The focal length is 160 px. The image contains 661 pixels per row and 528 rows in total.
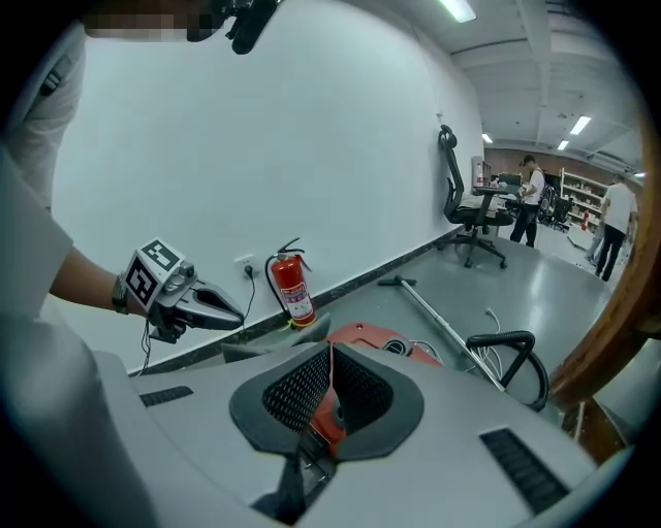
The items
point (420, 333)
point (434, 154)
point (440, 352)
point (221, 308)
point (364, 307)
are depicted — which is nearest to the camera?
point (221, 308)

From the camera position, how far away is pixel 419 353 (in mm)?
199

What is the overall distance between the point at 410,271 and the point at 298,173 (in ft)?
3.305

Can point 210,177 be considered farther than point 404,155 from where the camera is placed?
No

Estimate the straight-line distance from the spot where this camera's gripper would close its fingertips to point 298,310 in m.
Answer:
0.639

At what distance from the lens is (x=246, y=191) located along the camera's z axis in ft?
1.791

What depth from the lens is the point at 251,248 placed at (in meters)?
0.631

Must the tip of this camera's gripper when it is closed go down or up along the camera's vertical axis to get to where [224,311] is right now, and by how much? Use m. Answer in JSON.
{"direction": "down", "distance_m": 0.023}

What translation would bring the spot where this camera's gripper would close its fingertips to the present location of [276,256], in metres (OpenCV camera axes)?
(-0.232, -0.081, 0.513)

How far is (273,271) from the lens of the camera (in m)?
0.633

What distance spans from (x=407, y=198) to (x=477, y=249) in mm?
1034

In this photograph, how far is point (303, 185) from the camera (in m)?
0.653

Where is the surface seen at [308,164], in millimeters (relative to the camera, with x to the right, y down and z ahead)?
(-116, -445, 629)

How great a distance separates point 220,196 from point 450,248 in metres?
1.863

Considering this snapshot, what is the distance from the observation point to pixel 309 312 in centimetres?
74.1

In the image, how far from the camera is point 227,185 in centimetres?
50.2

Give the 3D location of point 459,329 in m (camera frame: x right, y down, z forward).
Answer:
(0.620, 0.331, 0.616)

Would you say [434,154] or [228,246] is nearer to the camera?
[228,246]

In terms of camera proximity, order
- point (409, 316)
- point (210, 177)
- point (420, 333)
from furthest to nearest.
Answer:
point (409, 316) > point (420, 333) > point (210, 177)

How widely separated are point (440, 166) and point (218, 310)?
5.740ft

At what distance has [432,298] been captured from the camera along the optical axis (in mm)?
842

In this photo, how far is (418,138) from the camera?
2.928 feet

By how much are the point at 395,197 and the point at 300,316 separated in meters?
0.927

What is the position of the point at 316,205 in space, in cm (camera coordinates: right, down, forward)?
(-8.4, -27.5, 71.8)

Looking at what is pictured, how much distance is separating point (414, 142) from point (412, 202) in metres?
0.450

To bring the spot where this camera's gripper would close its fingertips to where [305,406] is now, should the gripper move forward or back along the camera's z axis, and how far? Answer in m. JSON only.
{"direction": "back", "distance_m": 0.032}
